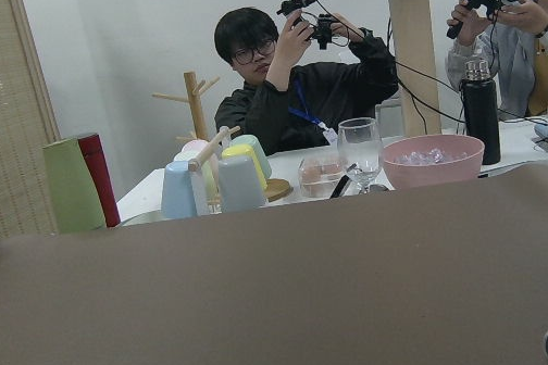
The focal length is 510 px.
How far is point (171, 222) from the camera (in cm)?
76.1
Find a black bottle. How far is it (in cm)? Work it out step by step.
Position in the image: (478, 92)
Endpoints: (465, 112), (496, 110)
Span in pixels = sqrt((496 - 465)^2 + (112 - 110)^2) = 31 px
True span: about 6.6 cm
Depth = focal length * true span / span in pixels = 510 * 6.6 / 31 = 108.6 cm
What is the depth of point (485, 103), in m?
1.08
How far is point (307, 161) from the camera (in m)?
1.11
